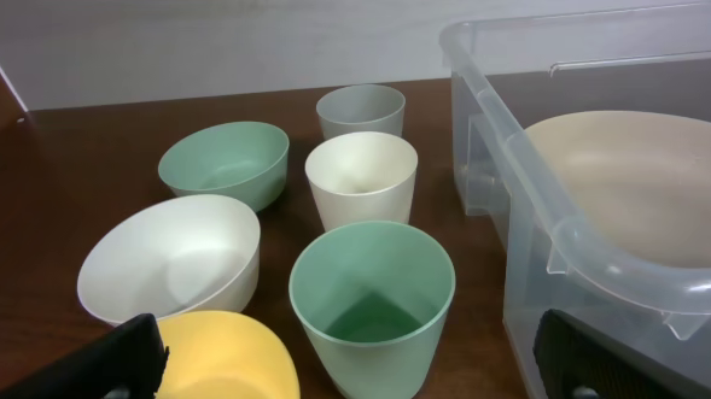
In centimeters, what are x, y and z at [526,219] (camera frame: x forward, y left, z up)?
(18.0, -7.9, -0.9)

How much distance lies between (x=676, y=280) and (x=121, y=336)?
0.456 ft

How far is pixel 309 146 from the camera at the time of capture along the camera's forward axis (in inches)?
17.90

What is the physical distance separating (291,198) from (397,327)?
177 mm

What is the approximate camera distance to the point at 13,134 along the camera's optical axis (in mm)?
560

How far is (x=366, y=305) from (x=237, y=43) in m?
0.461

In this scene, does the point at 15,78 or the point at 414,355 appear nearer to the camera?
the point at 414,355

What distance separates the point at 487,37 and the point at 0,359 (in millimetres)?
413

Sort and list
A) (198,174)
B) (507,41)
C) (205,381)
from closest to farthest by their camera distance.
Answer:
1. (205,381)
2. (507,41)
3. (198,174)

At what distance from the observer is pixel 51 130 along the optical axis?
55.9cm

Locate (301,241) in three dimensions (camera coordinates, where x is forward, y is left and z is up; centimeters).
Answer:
(32.9, 4.5, -3.5)

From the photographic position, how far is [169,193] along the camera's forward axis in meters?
0.405

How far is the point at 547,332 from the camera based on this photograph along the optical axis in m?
0.091

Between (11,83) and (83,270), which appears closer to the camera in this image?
(83,270)

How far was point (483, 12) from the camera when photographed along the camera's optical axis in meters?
0.526

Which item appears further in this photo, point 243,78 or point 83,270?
point 243,78

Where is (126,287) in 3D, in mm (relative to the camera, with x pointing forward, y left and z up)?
(281, 165, -63)

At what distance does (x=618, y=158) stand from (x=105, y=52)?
0.663 meters

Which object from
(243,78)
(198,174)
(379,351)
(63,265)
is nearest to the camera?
(379,351)

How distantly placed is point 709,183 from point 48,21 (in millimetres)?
783

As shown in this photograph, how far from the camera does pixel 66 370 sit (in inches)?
2.60

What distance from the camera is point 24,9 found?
0.534m

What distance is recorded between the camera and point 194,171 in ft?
1.295
